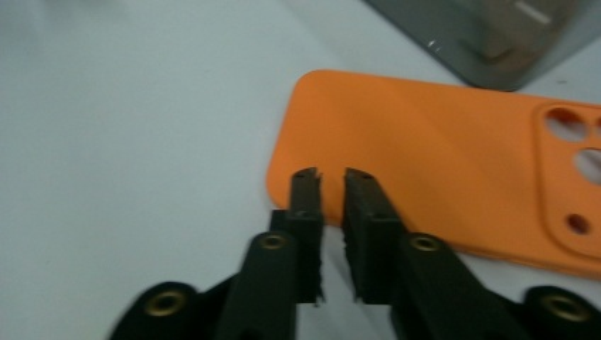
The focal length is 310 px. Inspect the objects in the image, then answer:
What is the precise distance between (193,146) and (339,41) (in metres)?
0.099

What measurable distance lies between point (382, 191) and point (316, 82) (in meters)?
0.082

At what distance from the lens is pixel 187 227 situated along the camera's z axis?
13.5 centimetres

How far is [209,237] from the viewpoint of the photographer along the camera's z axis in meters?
0.132

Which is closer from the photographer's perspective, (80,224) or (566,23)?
(566,23)

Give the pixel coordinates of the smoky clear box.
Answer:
(489, 36)

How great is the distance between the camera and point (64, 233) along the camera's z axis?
13.9 cm

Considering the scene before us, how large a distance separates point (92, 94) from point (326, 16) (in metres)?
0.143

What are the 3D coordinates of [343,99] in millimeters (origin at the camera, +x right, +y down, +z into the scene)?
(21, -33, 144)

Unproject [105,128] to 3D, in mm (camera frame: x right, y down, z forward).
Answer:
(-103, -23, 162)

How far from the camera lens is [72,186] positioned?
0.488ft

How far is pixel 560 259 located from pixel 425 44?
0.118 metres

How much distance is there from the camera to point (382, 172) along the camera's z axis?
0.127 m

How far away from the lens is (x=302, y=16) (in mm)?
186

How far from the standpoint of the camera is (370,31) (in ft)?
0.575

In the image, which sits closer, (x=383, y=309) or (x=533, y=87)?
(x=383, y=309)

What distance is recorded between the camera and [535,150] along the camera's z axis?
124 mm

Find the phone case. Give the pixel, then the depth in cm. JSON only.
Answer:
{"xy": [425, 155], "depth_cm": 12.8}

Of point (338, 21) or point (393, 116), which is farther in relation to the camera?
point (338, 21)
